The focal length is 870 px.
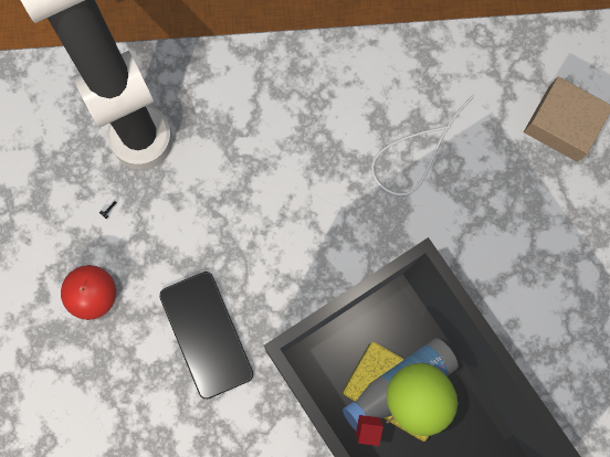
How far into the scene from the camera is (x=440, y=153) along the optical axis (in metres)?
1.083

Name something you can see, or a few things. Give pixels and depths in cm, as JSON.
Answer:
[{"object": "box", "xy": [568, 119], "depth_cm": 105.4}, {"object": "phone", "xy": [206, 335], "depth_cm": 102.7}, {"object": "cube", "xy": [369, 429], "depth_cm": 91.8}]

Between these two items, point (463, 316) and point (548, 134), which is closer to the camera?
point (463, 316)

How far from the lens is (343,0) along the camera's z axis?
2.036m

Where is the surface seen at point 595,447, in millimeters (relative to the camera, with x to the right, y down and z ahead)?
(338, 256, 1025)

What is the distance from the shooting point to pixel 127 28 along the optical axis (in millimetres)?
2010

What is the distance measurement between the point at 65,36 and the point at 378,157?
445 mm

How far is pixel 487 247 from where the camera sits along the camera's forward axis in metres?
1.064

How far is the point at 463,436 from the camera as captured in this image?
40.14 inches

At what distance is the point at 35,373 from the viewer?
40.21 inches

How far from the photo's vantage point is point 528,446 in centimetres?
98.1

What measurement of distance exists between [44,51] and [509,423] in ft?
2.375

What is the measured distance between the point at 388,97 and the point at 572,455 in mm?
479

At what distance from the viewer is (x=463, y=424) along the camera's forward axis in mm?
1022

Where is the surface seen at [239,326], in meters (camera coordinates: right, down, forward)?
(-0.079, 0.117, 1.038)

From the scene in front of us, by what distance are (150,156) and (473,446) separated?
0.510 m

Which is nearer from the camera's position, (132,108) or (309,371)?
(132,108)
